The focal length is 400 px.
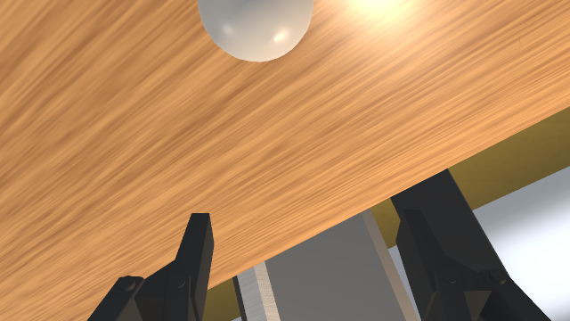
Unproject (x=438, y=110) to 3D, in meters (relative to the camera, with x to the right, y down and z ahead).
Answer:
(0.179, -0.059, 0.468)

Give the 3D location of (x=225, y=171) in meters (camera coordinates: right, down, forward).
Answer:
(-0.066, 0.012, 0.448)

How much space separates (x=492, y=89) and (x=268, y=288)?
1.278 metres

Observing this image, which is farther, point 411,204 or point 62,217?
point 411,204

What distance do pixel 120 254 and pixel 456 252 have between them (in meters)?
0.845

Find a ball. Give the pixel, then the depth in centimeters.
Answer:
(256, 26), 20.9 centimeters

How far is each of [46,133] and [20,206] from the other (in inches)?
4.70

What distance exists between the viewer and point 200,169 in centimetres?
43.0

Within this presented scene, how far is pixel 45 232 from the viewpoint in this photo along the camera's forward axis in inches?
17.59

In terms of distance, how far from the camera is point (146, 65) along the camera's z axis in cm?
29.2

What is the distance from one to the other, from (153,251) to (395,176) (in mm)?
369

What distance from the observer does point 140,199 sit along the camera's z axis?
0.445m

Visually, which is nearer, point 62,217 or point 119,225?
point 62,217

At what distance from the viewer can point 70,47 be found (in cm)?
26.2

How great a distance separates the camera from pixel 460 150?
1.918 feet

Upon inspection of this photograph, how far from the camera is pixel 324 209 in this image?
62.9 cm

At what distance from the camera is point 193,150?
397mm

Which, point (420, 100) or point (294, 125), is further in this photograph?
point (420, 100)
